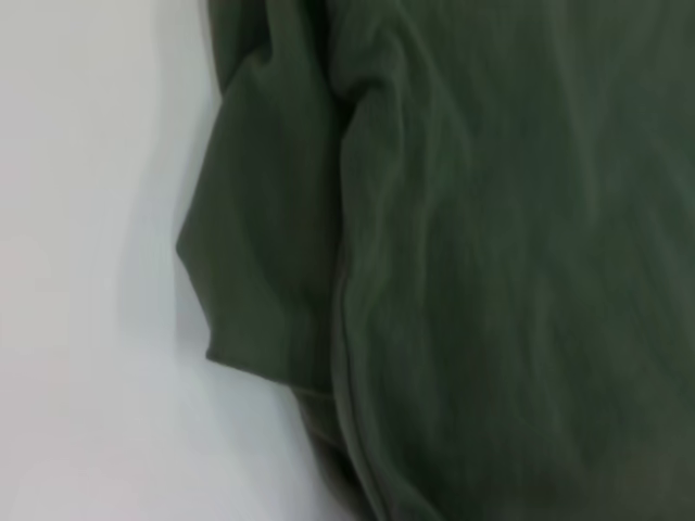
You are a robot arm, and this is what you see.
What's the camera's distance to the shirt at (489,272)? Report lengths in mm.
around 221 mm
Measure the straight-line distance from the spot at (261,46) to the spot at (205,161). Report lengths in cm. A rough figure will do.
around 4 cm
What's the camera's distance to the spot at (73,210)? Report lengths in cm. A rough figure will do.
around 16 cm
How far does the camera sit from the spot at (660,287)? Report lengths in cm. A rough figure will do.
around 26 cm
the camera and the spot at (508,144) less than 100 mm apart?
no
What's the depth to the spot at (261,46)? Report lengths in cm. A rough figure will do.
around 19 cm
